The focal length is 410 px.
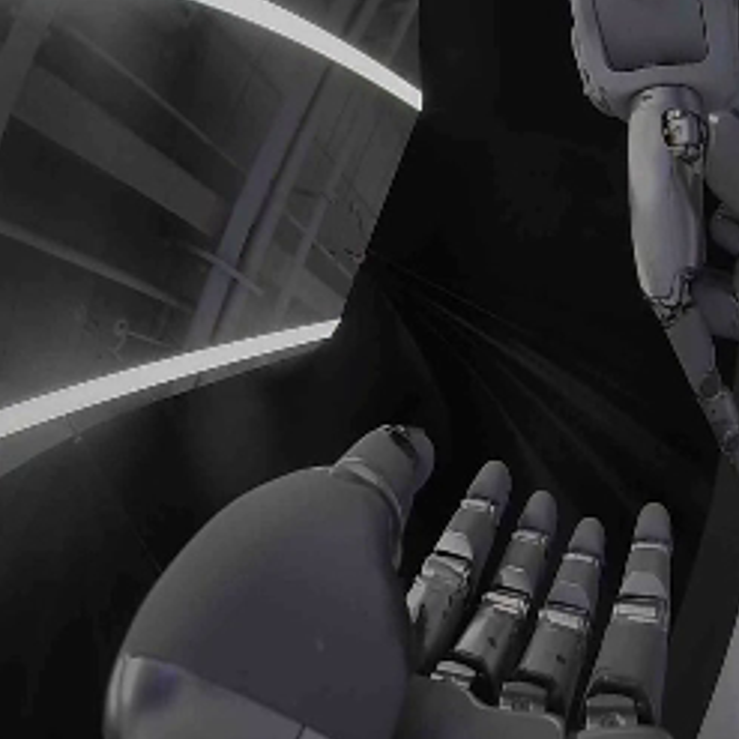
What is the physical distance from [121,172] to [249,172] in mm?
974

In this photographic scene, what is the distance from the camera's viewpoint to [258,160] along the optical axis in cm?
265.8

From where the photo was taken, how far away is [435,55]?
1.304 m

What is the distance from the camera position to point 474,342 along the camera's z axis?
1118mm

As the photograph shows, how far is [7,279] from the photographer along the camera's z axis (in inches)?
63.97

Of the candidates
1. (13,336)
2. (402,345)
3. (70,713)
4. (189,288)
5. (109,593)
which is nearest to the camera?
(70,713)

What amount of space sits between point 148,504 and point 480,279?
3.277ft

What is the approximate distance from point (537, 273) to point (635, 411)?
1.335 feet

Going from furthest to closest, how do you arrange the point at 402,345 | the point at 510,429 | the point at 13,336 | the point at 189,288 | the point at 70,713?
the point at 189,288 > the point at 13,336 > the point at 402,345 > the point at 510,429 > the point at 70,713

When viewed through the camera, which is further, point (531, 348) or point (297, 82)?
point (297, 82)

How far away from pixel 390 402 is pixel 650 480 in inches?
24.76

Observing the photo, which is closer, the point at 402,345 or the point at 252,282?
the point at 402,345

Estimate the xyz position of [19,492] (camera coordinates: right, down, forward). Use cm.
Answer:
(-64.1, 16.1, 57.0)

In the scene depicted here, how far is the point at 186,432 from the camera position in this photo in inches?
33.73

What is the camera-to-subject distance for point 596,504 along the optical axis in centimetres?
72.8

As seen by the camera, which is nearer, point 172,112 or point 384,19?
point 172,112

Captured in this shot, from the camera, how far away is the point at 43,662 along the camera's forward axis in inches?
15.51

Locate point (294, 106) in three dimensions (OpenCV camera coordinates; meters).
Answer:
(-0.519, -1.530, 2.749)

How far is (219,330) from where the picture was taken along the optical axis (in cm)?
279.5

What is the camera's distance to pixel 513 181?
46.49 inches

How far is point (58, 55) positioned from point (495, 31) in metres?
1.891

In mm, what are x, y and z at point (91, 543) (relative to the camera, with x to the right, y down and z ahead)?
(-469, 223, 568)

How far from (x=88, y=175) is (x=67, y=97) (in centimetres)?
37.3
